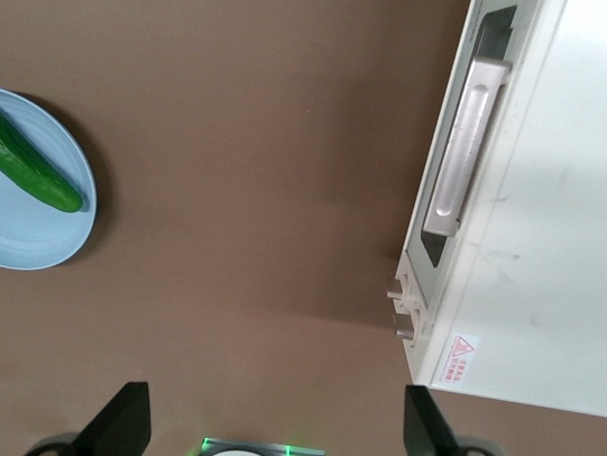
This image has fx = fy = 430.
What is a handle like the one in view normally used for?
Pulling a door open or closed
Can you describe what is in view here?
A brown surface has a light blue plate holding a green cucumber at the left edge, partly out of view. A white oven-like appliance with a handle and a red and white warning label is on the right. Two dark gripper fingers show at the bottom, with a partly visible dark object with bright green edges between them.
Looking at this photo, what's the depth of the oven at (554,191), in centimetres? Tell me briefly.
Looks like 30.7 cm.
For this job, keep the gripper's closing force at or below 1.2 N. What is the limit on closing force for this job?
The closing force limit is 1.2 N.
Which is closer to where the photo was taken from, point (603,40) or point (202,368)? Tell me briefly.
Point (603,40), I think.
